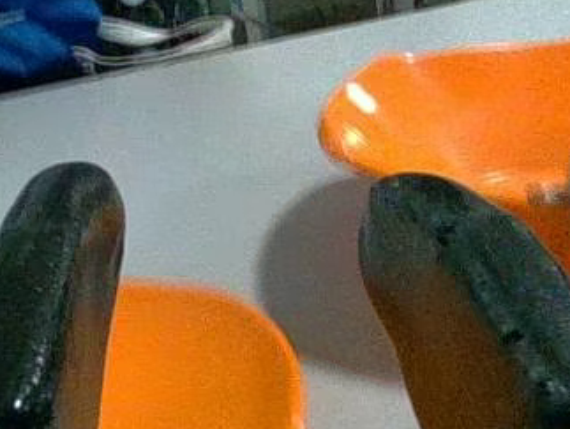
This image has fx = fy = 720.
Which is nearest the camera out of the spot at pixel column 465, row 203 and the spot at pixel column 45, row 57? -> the spot at pixel column 465, row 203
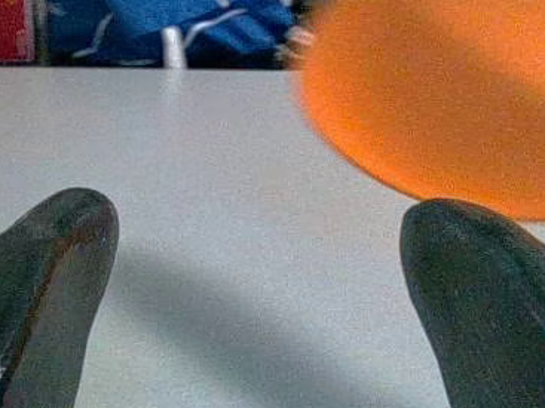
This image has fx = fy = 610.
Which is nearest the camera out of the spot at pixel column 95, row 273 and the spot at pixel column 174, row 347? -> the spot at pixel column 95, row 273
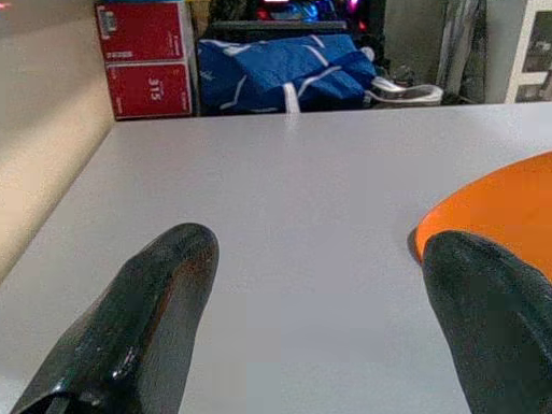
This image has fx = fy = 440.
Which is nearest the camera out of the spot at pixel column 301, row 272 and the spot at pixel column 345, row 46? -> the spot at pixel column 301, row 272
